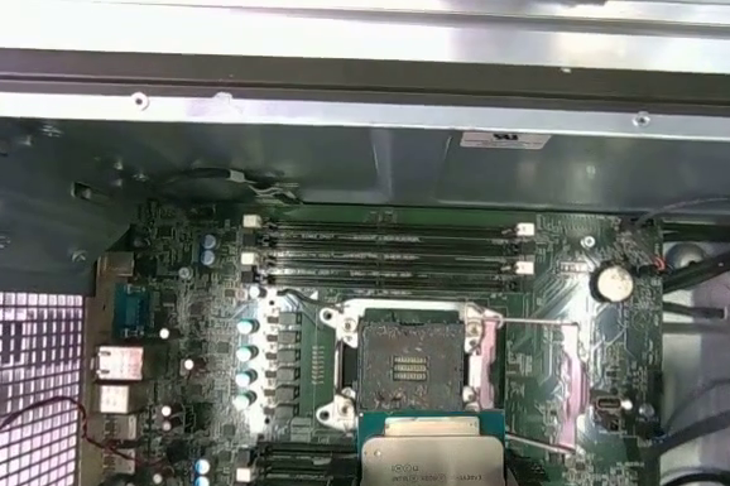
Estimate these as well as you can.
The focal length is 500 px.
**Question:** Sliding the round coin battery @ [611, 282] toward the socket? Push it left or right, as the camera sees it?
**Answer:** Left

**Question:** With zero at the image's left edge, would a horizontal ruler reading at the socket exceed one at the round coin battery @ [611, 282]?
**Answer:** No

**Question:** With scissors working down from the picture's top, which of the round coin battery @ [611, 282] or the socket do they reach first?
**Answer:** The round coin battery

